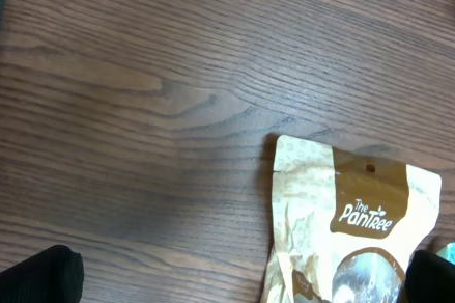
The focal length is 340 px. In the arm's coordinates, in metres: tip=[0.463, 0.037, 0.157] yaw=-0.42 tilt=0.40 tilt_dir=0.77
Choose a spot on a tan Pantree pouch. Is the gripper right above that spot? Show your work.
Tan Pantree pouch: pixel (357, 201)
Going straight down, the gripper lands at: (205, 173)
Offset right in the image ≈ 0.104 m
Offset up in the image ≈ -0.016 m
Image right, in the arm's axes = (cos(yaw), sin(yaw)) = (cos(-0.42), sin(-0.42)) = (0.913, -0.408)
Image up, in the arm's axes = (-sin(yaw), cos(yaw)) = (0.408, 0.913)
Move = offset right × image right + offset up × image up = 0.104 × (0.913, -0.408) + (-0.016) × (0.408, 0.913) = (0.088, -0.057) m
Goal = tip + move = (0.463, 0.037) + (0.088, -0.057) = (0.551, -0.020) m
Length of the move = √(0.088² + (-0.057)²) = 0.105 m
Lined up (within 0.02 m)? 0.105 ≥ 0.02, so no
